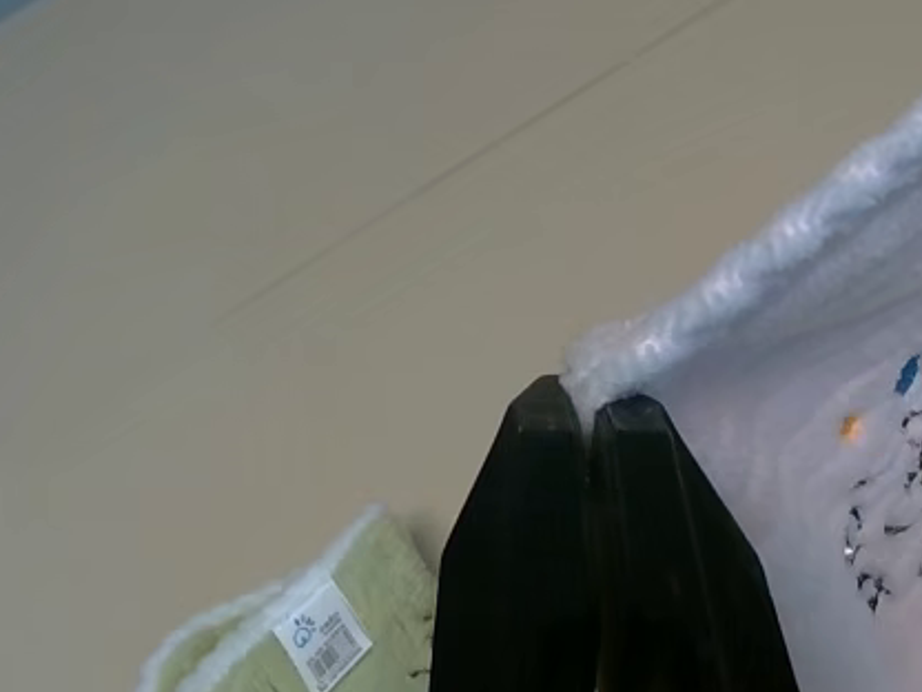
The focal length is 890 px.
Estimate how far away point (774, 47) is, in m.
0.427
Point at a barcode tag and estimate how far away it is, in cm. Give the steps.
Position in the image: (324, 637)
Edges: (292, 662), (355, 620)
Span in pixels = √((355 - 292)² + (662 - 620)²) = 76 px
Actual span ≈ 2.4 cm
Depth = focal length × actual span / span in pixels = 890 × 2.4 / 76 = 28.1 cm
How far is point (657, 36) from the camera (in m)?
0.466
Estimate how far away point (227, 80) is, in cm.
61.4
